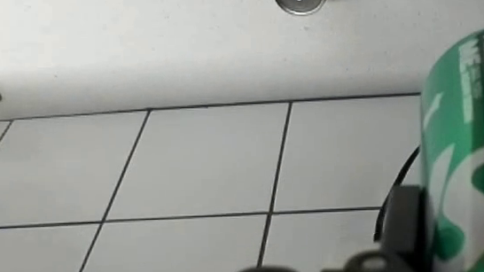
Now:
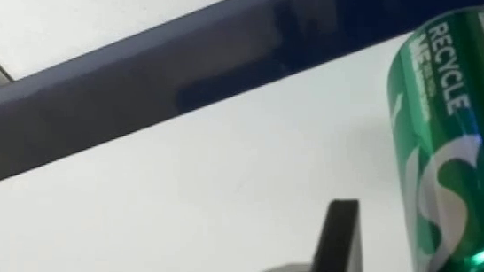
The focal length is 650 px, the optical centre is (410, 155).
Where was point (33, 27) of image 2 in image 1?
[27, 36]
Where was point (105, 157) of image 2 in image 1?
out of view
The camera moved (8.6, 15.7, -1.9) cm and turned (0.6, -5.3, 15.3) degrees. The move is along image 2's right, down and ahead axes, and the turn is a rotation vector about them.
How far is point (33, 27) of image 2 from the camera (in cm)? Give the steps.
Match in image 1: (27, 36)
Lens distortion: small
Without the rotation = (27, 36) rotated by (-0.6, 5.3, -15.3) degrees = (88, 141)
Parallax in y = 141 - 27 = 114 px
Pixels from centre = 141 - 155 = -14 px
Depth = (focal length * move down - pixels from centre * move ahead) / parallax = (650 * 15.7 - (-14) * (-1.9)) / 114 = (10205 - 26.6) / 114 = 10178.4 / 114 = 89.3 cm
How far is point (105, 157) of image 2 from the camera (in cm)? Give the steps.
Match in image 1: out of view, so can't triangulate
Depth: about 22.7 cm
